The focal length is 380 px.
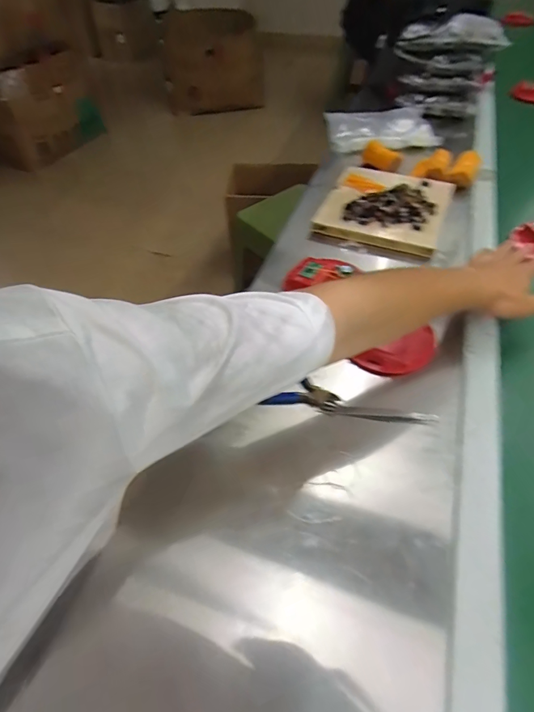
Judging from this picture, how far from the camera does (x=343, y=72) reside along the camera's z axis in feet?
7.27

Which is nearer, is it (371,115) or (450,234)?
(450,234)

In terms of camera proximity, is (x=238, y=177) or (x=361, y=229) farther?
(x=238, y=177)

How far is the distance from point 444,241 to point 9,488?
0.61 m

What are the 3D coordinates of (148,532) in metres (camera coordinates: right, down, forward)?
(-0.126, 0.187, 0.402)

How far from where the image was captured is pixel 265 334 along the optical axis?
0.25 meters

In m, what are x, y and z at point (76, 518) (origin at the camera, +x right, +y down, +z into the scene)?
(-0.110, 0.094, 0.220)

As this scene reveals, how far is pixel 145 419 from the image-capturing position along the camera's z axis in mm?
211

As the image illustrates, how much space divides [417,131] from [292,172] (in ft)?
2.58

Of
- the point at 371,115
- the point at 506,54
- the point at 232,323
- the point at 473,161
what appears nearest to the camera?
the point at 232,323

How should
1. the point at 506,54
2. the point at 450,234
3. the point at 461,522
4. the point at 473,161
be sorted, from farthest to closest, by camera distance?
the point at 506,54, the point at 473,161, the point at 450,234, the point at 461,522

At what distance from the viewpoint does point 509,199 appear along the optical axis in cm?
119.0

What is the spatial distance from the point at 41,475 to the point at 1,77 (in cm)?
234.5

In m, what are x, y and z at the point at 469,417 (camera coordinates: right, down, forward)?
(0.223, 0.068, 0.418)

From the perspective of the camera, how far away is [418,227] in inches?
24.30

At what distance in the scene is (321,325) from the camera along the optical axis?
27.6 centimetres

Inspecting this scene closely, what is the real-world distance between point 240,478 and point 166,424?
0.22 metres

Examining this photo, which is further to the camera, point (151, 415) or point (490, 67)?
point (490, 67)

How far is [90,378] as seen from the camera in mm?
173

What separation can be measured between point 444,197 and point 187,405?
0.64 meters

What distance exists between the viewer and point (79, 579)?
37.1cm

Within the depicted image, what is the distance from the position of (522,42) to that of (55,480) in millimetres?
1758

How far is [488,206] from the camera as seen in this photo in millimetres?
681
